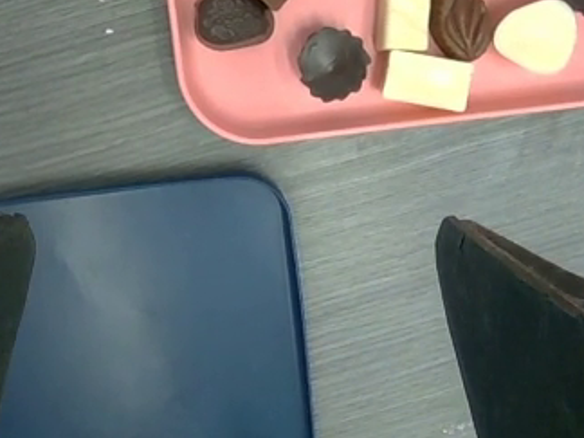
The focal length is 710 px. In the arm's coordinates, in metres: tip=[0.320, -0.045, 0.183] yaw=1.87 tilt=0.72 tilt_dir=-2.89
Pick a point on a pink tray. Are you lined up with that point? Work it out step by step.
Pink tray: at (249, 94)
Where the gripper would land if lowered straight down: (223, 126)
Error right in the image ≈ 0.011 m
Error up in the image ≈ 0.013 m
Image right, in the arm's axes = (cos(yaw), sin(yaw)) = (cos(1.87), sin(1.87)) = (-0.295, 0.956)
Image up, in the arm's axes = (-sin(yaw), cos(yaw)) = (-0.956, -0.295)
Move = error right * image right + error up * image up = 0.011 * (-0.295, 0.956) + 0.013 * (-0.956, -0.295) = (-0.016, 0.007) m
Goal = tip + move = (0.320, -0.045) + (-0.016, 0.007) = (0.304, -0.038) m
Distance to move = sqrt((-0.016)^2 + 0.007^2) = 0.017 m
Lined up (within 0.02 m)? 0.017 < 0.02, so yes
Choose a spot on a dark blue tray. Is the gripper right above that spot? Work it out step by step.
Dark blue tray: at (152, 428)
Where the gripper would land if lowered straight down: (223, 126)
Error right in the image ≈ -0.036 m
Error up in the image ≈ -0.149 m
Image right, in the arm's axes = (cos(yaw), sin(yaw)) = (cos(1.87), sin(1.87)) = (-0.295, 0.956)
Image up, in the arm's axes = (-sin(yaw), cos(yaw)) = (-0.956, -0.295)
Move = error right * image right + error up * image up = -0.036 * (-0.295, 0.956) + (-0.149) * (-0.956, -0.295) = (0.153, 0.010) m
Goal = tip + move = (0.320, -0.045) + (0.153, 0.010) = (0.473, -0.035) m
Distance to move = sqrt(0.153^2 + 0.010^2) = 0.153 m
Lined up (within 0.02 m)? 0.153 >= 0.02, so no
